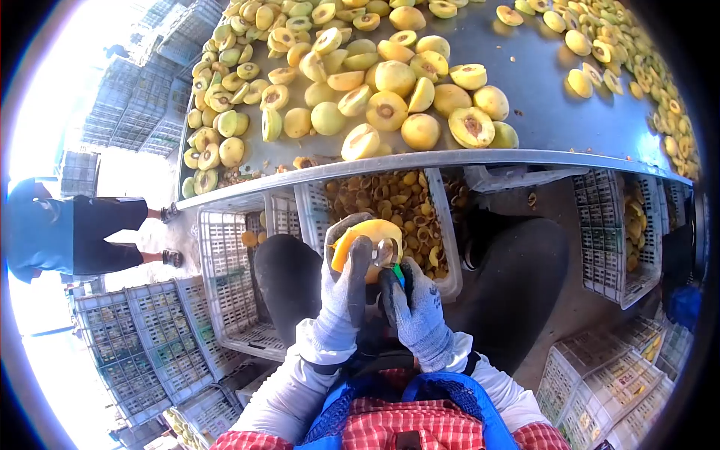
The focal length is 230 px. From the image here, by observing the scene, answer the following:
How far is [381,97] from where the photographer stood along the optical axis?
32.8cm

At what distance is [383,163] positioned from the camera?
1.061 ft

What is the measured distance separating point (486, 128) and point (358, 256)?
0.284 meters

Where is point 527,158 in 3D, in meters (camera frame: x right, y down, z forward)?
(0.259, -0.113, 0.266)

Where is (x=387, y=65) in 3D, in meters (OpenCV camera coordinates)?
(0.048, -0.272, 0.300)

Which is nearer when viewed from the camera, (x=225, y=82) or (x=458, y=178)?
(x=225, y=82)

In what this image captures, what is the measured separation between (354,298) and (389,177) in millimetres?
456

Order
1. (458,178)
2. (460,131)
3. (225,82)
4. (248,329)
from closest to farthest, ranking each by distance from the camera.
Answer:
(460,131) < (225,82) < (458,178) < (248,329)

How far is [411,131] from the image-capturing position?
334 mm

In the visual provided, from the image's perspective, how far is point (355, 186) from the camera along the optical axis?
0.642 meters

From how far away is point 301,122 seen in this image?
39.1 cm

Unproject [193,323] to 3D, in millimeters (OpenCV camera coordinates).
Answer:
(-704, 387, 741)

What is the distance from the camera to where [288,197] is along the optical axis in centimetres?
70.7

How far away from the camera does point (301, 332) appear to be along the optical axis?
0.864ft

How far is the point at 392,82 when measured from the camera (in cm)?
31.5

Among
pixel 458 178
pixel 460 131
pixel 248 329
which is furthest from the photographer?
pixel 248 329

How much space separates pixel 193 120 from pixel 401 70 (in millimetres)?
558

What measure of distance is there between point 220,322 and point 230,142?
64.6 cm

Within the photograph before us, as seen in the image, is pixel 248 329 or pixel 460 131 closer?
pixel 460 131

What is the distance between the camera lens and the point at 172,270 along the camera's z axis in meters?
1.140

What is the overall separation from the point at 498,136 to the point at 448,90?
113 mm

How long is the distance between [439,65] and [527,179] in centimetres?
31.4
